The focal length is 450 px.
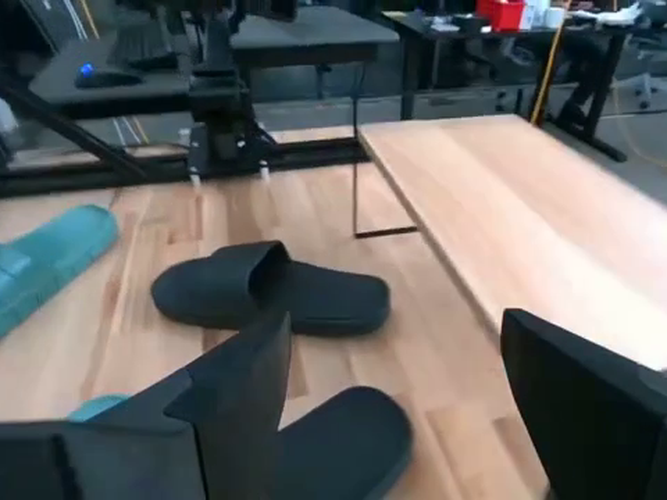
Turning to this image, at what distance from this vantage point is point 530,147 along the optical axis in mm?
441

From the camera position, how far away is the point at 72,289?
504 mm

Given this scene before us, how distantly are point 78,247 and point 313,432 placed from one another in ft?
1.21

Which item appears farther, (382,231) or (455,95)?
(455,95)

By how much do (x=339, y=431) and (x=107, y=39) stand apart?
1.35 metres

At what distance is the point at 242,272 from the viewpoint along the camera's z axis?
42.5 cm

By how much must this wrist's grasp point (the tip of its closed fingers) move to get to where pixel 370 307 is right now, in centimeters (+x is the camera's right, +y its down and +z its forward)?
(1.9, 3.7, 32.5)

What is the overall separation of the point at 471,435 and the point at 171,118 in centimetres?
89.5

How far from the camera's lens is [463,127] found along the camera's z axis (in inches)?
19.32

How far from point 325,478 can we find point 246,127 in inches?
22.30

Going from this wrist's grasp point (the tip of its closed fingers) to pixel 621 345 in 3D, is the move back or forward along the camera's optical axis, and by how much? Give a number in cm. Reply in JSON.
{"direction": "forward", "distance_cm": 11.8}

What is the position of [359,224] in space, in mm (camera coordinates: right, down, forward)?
(36, -35, 607)

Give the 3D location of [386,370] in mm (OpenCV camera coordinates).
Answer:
(49, 108, 405)

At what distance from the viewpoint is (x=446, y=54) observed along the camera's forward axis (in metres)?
3.43

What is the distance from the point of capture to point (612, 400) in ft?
0.21

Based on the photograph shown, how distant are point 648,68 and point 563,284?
187.15 inches

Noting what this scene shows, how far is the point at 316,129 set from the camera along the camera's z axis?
0.91m

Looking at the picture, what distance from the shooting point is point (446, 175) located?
1.283ft

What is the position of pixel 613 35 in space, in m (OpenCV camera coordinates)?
(1.575, -1.208, 2.414)

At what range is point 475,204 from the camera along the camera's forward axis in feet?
1.14

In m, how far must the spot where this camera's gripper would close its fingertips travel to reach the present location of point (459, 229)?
0.23

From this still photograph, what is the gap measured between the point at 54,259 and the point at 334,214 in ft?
1.10

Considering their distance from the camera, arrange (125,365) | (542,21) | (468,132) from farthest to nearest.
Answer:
(542,21), (468,132), (125,365)

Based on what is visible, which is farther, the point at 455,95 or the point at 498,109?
the point at 455,95

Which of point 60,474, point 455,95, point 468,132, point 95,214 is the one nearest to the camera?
point 60,474

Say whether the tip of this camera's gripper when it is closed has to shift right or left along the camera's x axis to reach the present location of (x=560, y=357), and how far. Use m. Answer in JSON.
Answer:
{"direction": "right", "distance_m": 0.024}
